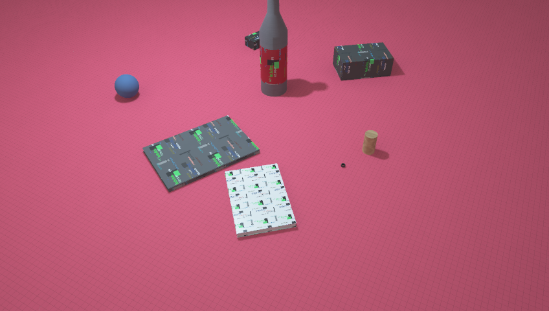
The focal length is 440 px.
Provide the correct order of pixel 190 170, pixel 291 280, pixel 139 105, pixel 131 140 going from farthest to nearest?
pixel 139 105 > pixel 131 140 > pixel 190 170 > pixel 291 280

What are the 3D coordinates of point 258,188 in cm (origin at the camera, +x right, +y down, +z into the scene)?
(-3.6, 7.3, 97.7)

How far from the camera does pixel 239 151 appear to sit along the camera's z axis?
3.505 feet

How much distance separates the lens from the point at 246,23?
1.596 m

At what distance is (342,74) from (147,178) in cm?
64.5

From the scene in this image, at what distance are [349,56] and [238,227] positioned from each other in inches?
26.13

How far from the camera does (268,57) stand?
1.173 metres

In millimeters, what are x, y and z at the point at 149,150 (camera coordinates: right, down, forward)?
(-308, -12, 1074)

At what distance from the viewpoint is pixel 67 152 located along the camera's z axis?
1087mm

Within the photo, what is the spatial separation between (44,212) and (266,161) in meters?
0.503

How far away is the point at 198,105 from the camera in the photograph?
1229 mm

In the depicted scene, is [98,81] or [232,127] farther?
[98,81]

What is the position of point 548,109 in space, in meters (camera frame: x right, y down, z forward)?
(0.758, -0.128, 1.206)

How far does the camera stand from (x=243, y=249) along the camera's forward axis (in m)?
0.874

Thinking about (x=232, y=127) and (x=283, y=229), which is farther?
(x=232, y=127)

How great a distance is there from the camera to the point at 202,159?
1050 mm

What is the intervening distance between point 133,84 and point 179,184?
15.43 inches

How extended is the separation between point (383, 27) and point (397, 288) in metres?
1.046

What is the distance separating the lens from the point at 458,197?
0.972 m

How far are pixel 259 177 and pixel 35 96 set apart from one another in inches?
29.19

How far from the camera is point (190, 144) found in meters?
1.089

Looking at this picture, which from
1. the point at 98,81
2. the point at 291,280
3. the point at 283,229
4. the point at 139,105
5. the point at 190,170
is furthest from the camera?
the point at 98,81

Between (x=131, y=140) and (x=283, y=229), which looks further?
(x=131, y=140)
